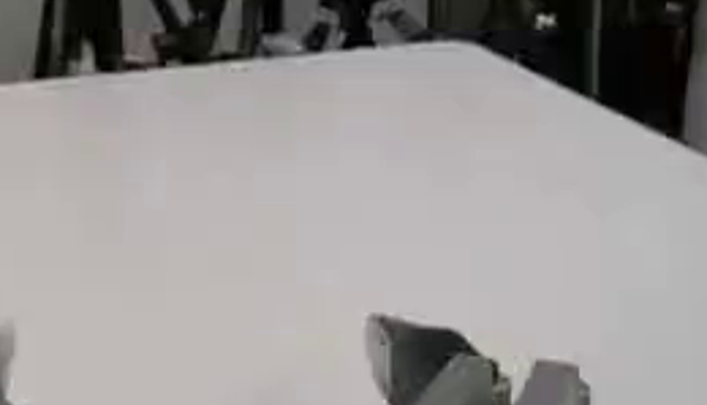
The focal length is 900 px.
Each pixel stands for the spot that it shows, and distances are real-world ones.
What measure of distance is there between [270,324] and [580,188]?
0.203 metres

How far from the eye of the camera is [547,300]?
1.257ft

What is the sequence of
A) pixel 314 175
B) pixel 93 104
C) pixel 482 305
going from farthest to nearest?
pixel 93 104, pixel 314 175, pixel 482 305

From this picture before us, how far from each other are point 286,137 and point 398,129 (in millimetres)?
70

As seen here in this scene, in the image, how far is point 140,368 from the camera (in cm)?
32.6

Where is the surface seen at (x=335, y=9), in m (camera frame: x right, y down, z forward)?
(-0.031, -0.299, 1.403)

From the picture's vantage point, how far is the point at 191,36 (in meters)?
1.203

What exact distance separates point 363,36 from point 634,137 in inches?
35.46

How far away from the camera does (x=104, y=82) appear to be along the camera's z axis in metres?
0.664

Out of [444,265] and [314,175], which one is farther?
[314,175]

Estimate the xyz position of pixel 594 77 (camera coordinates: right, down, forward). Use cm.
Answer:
(34.8, -18.8, 142.1)

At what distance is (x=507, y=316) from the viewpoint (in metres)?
0.370

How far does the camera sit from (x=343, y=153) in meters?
0.529

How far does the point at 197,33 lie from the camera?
1.206 m

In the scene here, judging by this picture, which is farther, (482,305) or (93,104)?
(93,104)

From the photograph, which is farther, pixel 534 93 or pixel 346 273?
pixel 534 93

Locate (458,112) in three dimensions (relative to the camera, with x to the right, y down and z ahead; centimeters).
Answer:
(6.4, -5.8, 59.9)

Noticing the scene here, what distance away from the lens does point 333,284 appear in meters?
0.388

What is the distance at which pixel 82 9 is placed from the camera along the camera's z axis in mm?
1045

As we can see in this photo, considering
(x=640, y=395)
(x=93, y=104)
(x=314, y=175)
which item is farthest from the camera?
(x=93, y=104)

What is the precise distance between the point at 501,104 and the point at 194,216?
0.828 ft

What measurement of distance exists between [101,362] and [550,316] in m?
0.174

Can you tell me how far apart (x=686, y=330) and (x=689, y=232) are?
89 mm
